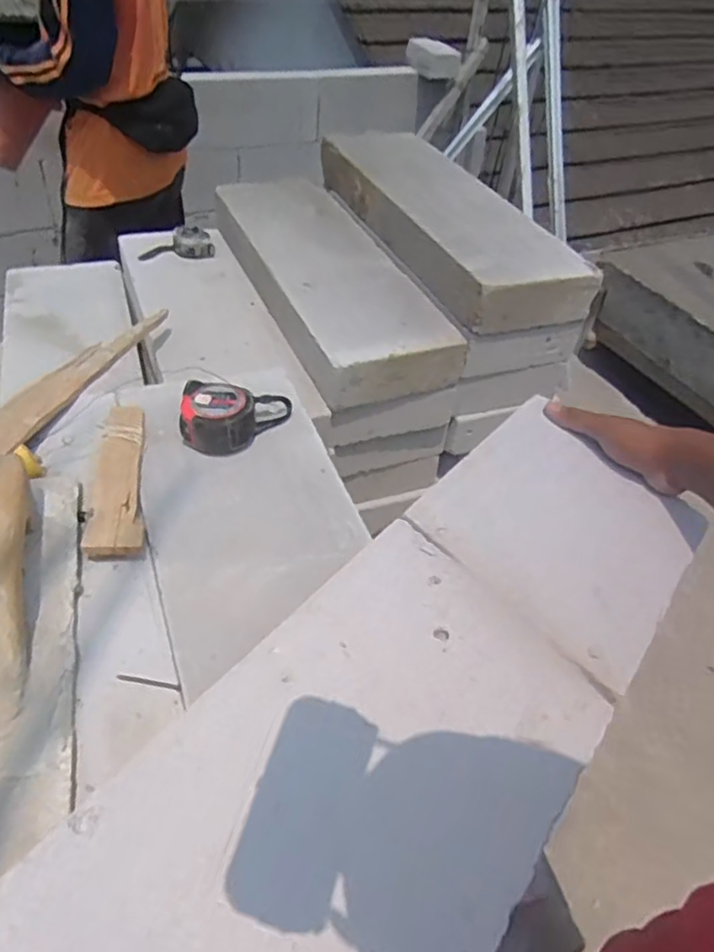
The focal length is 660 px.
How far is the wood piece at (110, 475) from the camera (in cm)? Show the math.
Edge pixels: (115, 406), (114, 558)
Real size ≈ 14.6 cm
Size in the image = √((115 − 114)² + (558 − 406)²) = 152 px
Depth = focal length × real size ÷ size in the image = 660 × 14.6 ÷ 152 = 63.4 cm
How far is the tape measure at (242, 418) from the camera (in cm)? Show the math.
Edge pixels: (179, 406), (290, 418)
Real size ≈ 11.8 cm
Size in the image = √((290 − 179)² + (418 − 406)²) = 112 px
Depth = focal length × real size ÷ size in the image = 660 × 11.8 ÷ 112 = 69.5 cm
